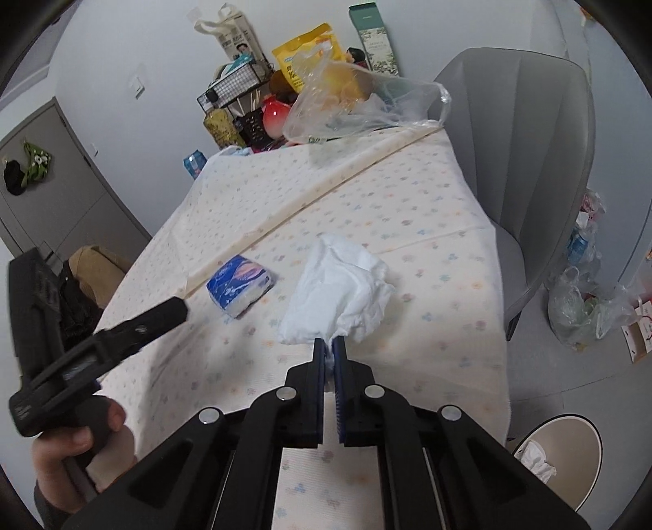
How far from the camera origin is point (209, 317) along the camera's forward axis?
0.794ft

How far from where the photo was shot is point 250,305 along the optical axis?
230 millimetres

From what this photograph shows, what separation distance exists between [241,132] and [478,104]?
2.397 feet

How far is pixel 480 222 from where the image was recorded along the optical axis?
19.3 cm

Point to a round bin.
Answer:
[558,453]

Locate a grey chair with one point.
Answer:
(530, 163)

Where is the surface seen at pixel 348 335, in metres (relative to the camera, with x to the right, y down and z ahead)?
(0.012, 0.030, 0.132)

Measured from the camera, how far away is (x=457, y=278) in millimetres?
166

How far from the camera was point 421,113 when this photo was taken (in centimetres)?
32.1

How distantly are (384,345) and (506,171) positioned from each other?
56.9cm

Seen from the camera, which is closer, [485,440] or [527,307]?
[485,440]

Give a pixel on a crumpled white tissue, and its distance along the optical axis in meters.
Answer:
[340,292], 0.138 meters

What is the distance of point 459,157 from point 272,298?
0.61m

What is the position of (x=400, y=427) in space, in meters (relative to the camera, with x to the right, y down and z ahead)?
(0.021, 0.042, 0.061)

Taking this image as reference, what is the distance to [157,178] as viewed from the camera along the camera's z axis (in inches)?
44.45

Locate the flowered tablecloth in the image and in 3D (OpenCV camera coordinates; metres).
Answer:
(408,212), at (0.081, -0.066, 0.232)

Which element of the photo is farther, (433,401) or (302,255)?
(302,255)

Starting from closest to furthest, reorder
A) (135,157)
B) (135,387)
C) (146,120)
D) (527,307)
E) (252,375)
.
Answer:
(252,375), (135,387), (527,307), (146,120), (135,157)

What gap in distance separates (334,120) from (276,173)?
0.16m

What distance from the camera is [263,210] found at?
1.154 feet

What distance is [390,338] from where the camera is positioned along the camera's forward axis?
0.16m
